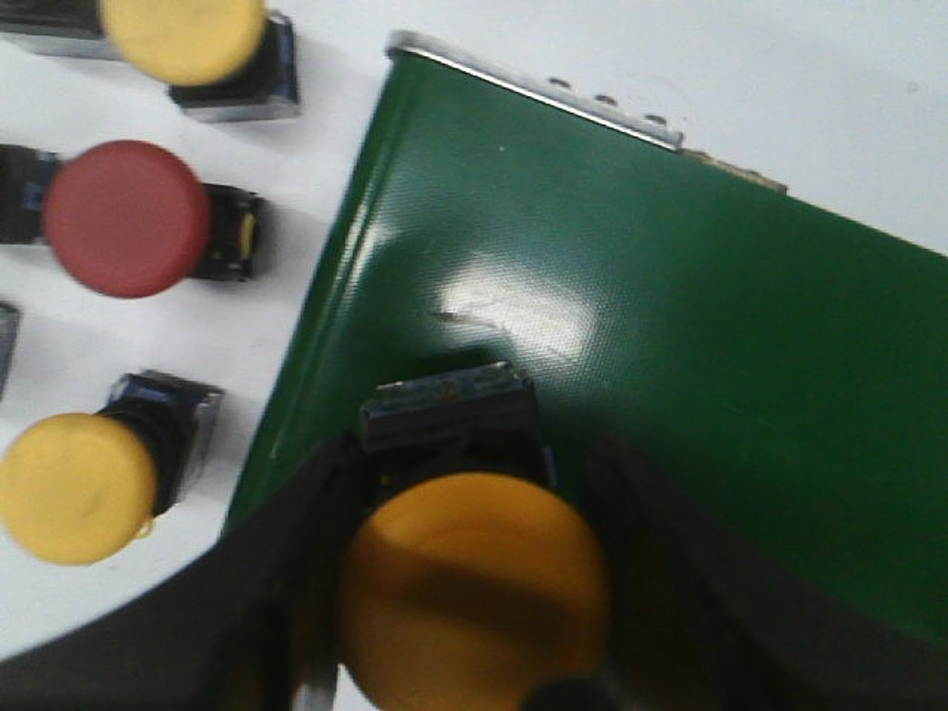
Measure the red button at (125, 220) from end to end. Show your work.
True size ≈ 3.7 cm
Opposite edges: (63, 262), (193, 175)
Apparent size = sqrt((193 - 63)^2 + (262 - 175)^2) = 156 px
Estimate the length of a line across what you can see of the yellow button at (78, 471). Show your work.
True size ≈ 3.7 cm
Opposite edges: (78, 414), (78, 563)
Apparent size = 563 - 414 = 149 px
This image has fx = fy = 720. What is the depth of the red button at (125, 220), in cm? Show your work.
Depth = focal length * true size / apparent size = 720 * 3.7 / 156 = 17.1 cm
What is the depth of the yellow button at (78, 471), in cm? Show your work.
Depth = focal length * true size / apparent size = 720 * 3.7 / 149 = 17.9 cm
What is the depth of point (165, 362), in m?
0.25
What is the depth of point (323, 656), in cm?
10.0
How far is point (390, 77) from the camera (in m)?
0.19
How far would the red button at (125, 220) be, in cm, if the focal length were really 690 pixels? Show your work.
Depth = focal length * true size / apparent size = 690 * 3.7 / 156 = 16.4 cm
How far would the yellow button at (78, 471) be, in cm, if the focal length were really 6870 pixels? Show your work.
Depth = focal length * true size / apparent size = 6870 * 3.7 / 149 = 170.6 cm
